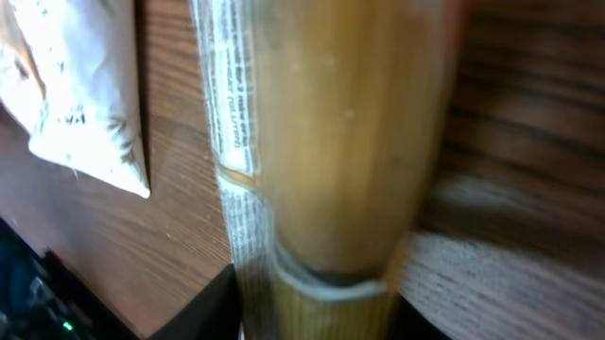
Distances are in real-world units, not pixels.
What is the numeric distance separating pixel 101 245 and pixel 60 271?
18.7cm

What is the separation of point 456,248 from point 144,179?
0.173 m

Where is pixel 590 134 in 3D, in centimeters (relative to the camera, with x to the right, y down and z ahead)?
(6.6, -0.8, 6.9)

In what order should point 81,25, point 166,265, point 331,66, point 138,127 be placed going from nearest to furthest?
point 331,66 < point 81,25 < point 138,127 < point 166,265

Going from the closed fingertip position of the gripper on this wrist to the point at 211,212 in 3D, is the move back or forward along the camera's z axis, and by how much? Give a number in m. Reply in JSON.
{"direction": "forward", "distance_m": 0.071}

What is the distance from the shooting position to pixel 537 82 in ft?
0.233

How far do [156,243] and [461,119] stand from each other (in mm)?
214

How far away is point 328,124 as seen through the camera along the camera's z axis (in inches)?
3.00

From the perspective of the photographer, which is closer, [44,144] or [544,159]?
[544,159]

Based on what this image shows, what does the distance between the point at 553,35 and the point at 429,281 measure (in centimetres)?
8.0

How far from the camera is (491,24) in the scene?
7.2cm

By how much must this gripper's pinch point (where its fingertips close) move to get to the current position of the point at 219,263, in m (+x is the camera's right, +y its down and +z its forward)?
(-0.047, 0.021, 0.086)

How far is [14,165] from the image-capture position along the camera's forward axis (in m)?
0.376

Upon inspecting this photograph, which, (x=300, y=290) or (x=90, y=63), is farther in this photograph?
(x=90, y=63)

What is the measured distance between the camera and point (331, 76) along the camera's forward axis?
0.073 m

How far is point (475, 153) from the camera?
0.275ft

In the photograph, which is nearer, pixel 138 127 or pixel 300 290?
pixel 300 290

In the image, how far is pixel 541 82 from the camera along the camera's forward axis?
7.1cm

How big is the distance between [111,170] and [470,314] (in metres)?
0.187

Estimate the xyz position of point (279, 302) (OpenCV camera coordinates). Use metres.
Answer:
(-0.005, 0.033, 0.076)

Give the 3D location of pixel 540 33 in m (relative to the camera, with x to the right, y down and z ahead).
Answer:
(0.054, -0.030, 0.068)

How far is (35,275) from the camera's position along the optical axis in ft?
1.366

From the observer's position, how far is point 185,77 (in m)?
0.139

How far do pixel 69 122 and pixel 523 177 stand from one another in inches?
7.34

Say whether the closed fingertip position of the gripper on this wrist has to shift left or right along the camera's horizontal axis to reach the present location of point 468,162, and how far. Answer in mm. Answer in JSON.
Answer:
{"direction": "right", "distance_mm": 47}

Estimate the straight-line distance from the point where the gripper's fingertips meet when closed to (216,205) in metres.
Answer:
0.081

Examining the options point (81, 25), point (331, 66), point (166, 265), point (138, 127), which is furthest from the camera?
point (166, 265)
